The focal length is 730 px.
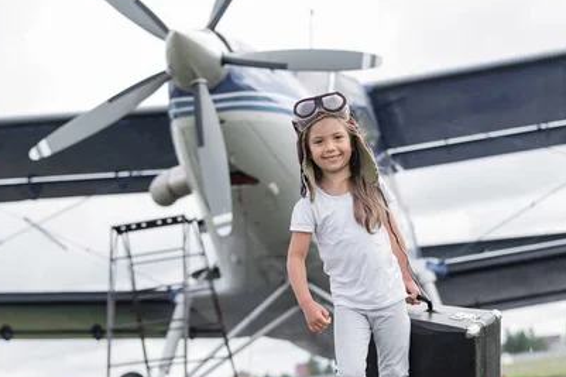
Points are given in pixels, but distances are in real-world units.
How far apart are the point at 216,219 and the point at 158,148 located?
3761mm

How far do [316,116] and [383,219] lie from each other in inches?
18.1

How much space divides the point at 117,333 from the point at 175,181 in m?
5.01

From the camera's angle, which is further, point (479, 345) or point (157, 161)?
point (157, 161)

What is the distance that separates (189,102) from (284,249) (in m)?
2.12

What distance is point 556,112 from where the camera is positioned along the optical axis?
992cm

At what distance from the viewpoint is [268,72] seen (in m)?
7.55

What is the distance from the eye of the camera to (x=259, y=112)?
7.41 meters

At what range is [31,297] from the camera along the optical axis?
380 inches

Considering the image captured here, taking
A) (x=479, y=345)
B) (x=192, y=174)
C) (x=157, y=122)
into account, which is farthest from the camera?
(x=157, y=122)

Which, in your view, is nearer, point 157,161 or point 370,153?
point 370,153

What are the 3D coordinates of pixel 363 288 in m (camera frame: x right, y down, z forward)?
(0.29, 0.37, 2.63)

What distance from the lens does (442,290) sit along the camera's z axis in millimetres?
10559

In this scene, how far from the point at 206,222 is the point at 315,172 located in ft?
17.8

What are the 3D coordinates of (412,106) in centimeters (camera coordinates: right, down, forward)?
(174, -109, 977)

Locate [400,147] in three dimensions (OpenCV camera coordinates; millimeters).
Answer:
(1696, -591, 10529)

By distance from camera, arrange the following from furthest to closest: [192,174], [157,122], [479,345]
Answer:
[157,122]
[192,174]
[479,345]

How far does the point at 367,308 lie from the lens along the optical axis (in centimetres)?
261

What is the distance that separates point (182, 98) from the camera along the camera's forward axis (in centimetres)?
721

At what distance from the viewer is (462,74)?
9.10 m

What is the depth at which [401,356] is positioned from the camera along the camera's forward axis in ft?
8.66

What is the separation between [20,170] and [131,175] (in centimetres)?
168
